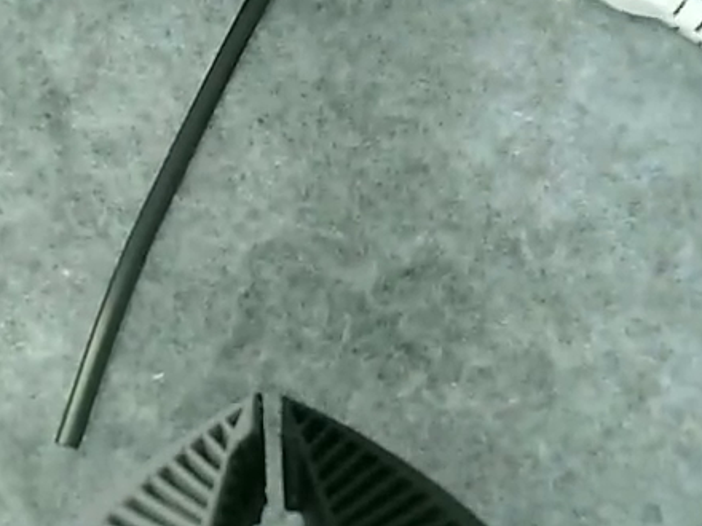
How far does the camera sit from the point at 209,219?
0.164 metres

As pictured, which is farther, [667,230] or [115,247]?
[667,230]

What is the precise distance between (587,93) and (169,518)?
0.477ft

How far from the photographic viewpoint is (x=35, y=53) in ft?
0.536

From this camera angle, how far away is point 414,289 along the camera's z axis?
0.169 m

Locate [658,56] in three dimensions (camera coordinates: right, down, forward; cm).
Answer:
(7.8, -5.3, 18.8)

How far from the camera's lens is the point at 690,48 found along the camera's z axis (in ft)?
0.625

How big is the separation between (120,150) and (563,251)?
0.107m

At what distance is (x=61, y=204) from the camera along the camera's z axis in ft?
0.521

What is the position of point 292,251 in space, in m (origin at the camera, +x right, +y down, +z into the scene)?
(-0.013, -0.003, 0.166)

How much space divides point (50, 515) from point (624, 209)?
150 mm

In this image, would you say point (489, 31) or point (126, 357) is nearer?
point (126, 357)

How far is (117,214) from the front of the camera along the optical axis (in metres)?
0.161

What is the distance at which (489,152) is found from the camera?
177 mm

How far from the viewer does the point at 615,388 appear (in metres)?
0.174

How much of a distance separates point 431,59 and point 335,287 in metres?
0.061

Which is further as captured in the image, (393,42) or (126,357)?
(393,42)

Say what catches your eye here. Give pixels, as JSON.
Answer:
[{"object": "loose black cable", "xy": [174, 171]}]
